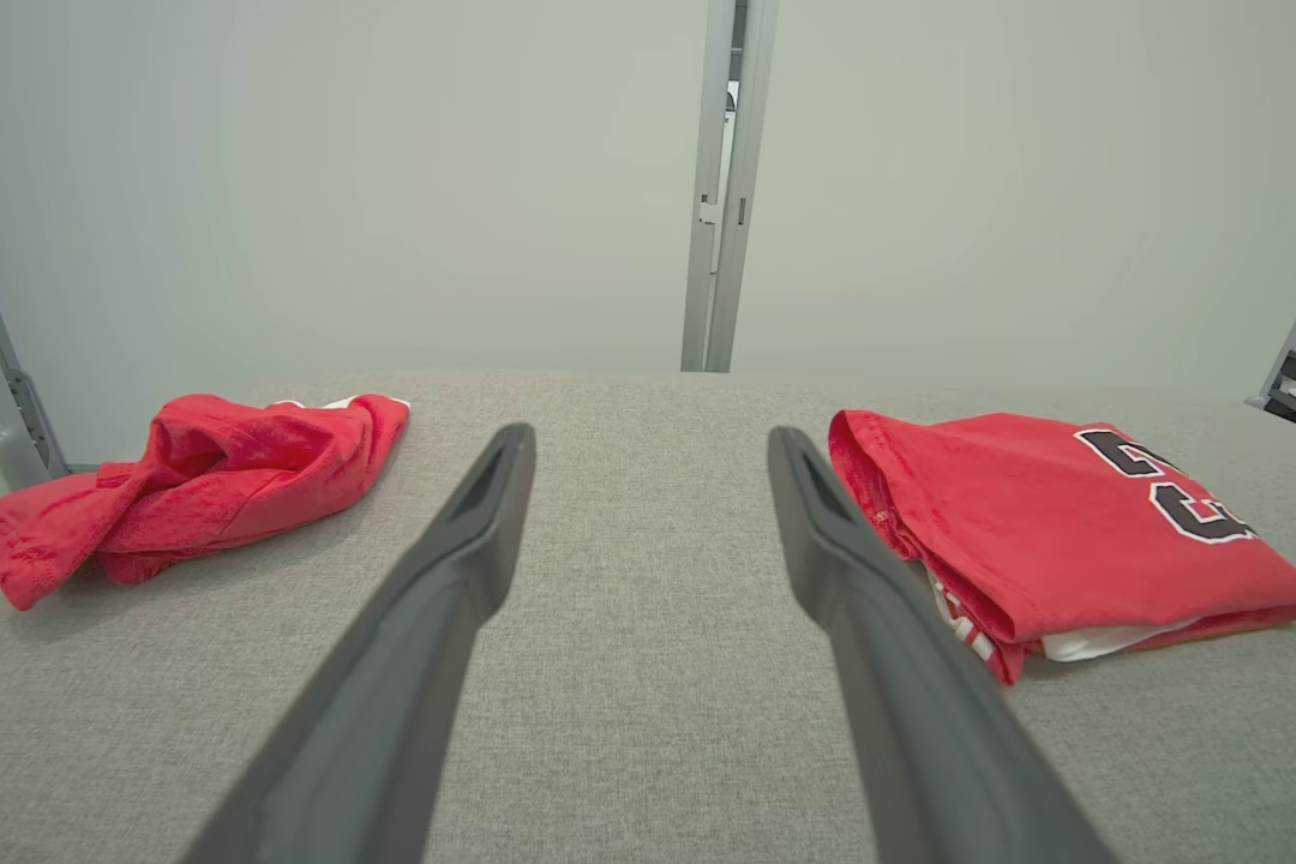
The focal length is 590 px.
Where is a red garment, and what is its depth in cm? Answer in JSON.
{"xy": [246, 469], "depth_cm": 28.7}
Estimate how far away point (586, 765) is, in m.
0.223
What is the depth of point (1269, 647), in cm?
27.9
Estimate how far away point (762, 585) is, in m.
0.300
